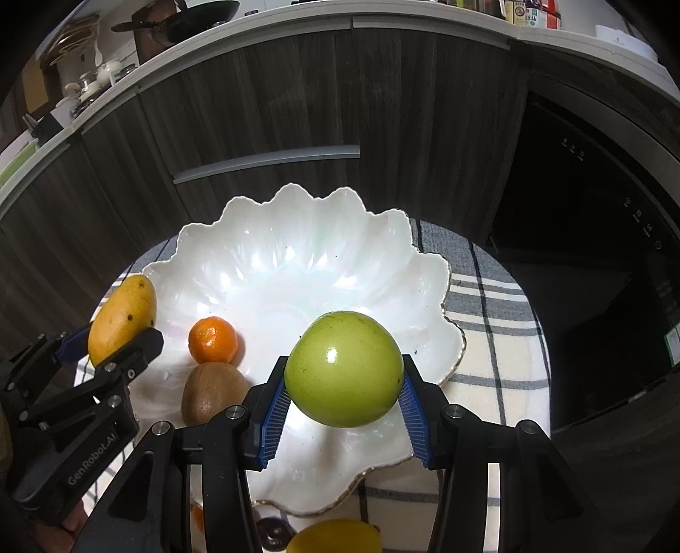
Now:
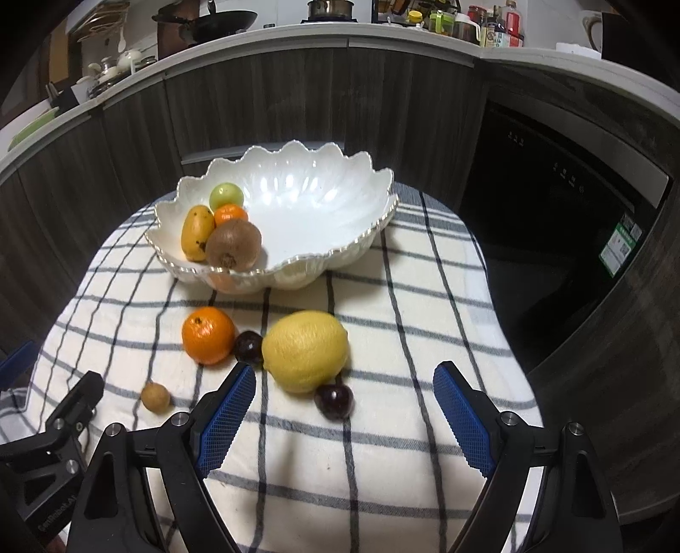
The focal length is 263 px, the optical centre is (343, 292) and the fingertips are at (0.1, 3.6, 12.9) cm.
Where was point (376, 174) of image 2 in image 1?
[421, 256]
